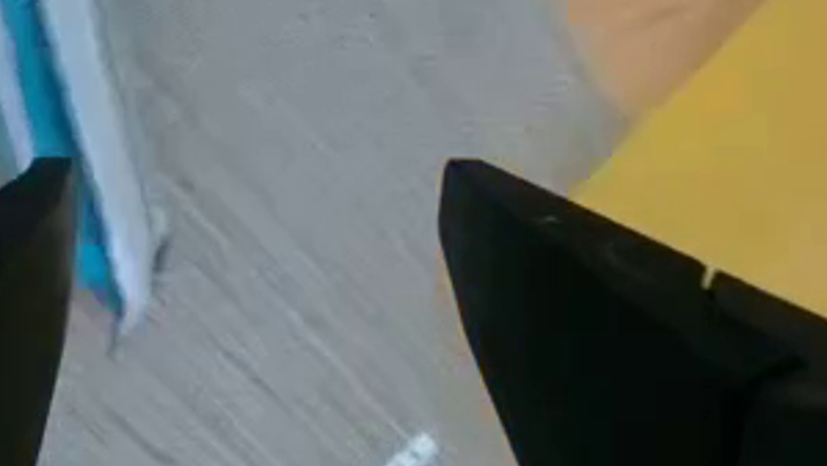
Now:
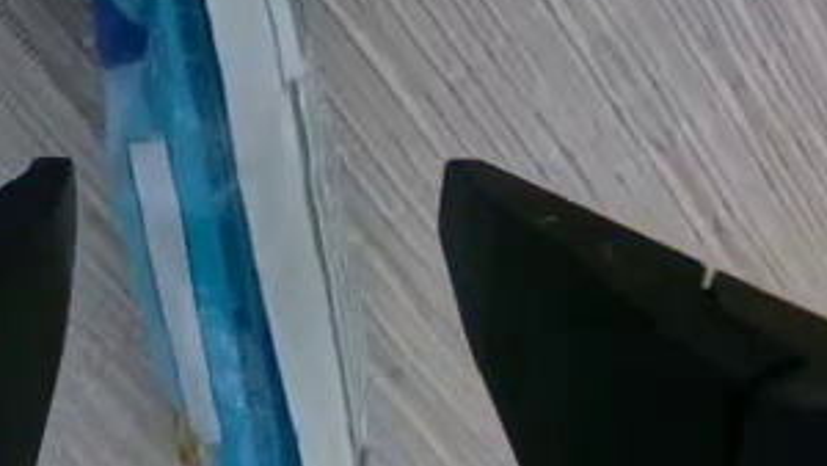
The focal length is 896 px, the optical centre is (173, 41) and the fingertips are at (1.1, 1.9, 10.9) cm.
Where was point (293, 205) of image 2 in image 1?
[92, 43]
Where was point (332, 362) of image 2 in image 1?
[132, 176]
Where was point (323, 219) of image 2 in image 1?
[116, 56]
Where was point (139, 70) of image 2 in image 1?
out of view
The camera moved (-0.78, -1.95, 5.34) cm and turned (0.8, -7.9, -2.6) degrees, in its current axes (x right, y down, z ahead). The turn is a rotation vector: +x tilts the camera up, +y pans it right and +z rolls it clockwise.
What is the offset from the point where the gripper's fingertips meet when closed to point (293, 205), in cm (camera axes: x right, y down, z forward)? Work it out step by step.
Match in image 1: (92, 43)
Lens distortion: small
With the camera's turn undone = (92, 43) rotated by (-0.8, 7.9, 2.6) degrees = (215, 55)
Shift in y = 55 - 205 = -150 px
Pixels from centre = 55 - 41 = 14 px
Depth = (focal length × move down - pixels from centre × move ahead) / shift = (896 × (-1.95) - 14 × 5.34) / (-150) = (-1747.2 - 74.76) / (-150) = -1821.96 / (-150) = 12.1 cm
Right of the camera = (x - centre x) × depth / focal length = (293 - 173) × 12.1 / 896 = 1.6 cm
Down from the camera = (y - centre y) × depth / focal length = (205 - 41) × 12.1 / 896 = 2.2 cm
From the fingertips = (right, down, depth) - fingertips = (1.6, 2.2, 12.1) - (1.1, 1.9, 10.9) = (0.5, 0.3, 1.2) cm
Between the fingers? maybe
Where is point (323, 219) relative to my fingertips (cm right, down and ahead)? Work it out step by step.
Match in image 1: (116, 56)
Lens distortion: small
With the camera's turn undone = (116, 56) rotated by (-0.8, 7.9, 2.6) degrees = (239, 69)
Shift in y = 69 - 219 = -150 px
Pixels from centre = 69 - 41 = 28 px
Depth = (focal length × move down - pixels from centre × move ahead) / shift = (896 × (-1.95) - 28 × 5.34) / (-150) = (-1747.2 - 149.52) / (-150) = -1896.72 / (-150) = 12.6 cm
Right of the camera = (x - centre x) × depth / focal length = (323 - 173) × 12.6 / 896 = 2.1 cm
Down from the camera = (y - centre y) × depth / focal length = (219 - 41) × 12.6 / 896 = 2.5 cm
From the fingertips = (right, down, depth) - fingertips = (2.1, 2.5, 12.6) - (1.1, 1.9, 10.9) = (1.0, 0.6, 1.7) cm
Between the fingers? maybe
